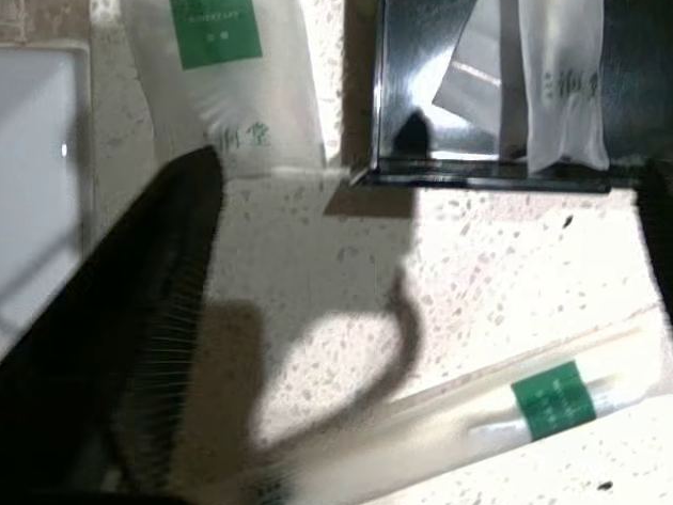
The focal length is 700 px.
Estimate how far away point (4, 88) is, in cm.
49.1
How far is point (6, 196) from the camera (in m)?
0.494
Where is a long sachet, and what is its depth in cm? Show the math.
Position in the image: (535, 403)
Endpoints: (417, 394), (445, 471)
Span in the image = √((445 − 417)² + (471 − 394)²) = 82 px
True span ≈ 3.2 cm
Distance from the camera = focal length × true span / span in the image = 700 × 3.2 / 82 = 27.3 cm
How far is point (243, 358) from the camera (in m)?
0.285
